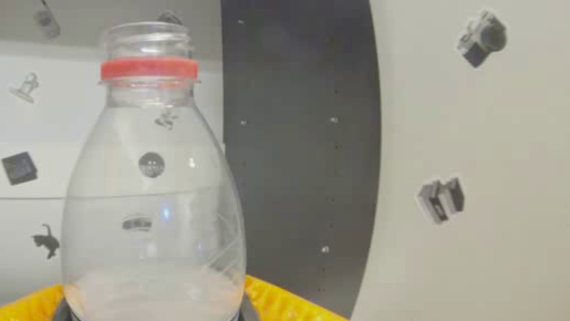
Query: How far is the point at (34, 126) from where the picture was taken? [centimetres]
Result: 34.3 centimetres
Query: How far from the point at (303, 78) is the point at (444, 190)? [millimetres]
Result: 224 millimetres
